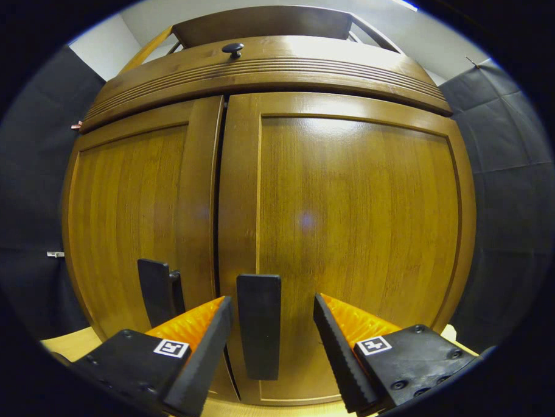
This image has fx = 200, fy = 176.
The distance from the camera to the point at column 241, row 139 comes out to 6 in.
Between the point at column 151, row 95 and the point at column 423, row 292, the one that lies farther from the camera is the point at column 151, row 95.
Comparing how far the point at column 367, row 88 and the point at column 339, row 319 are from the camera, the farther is the point at column 367, row 88.
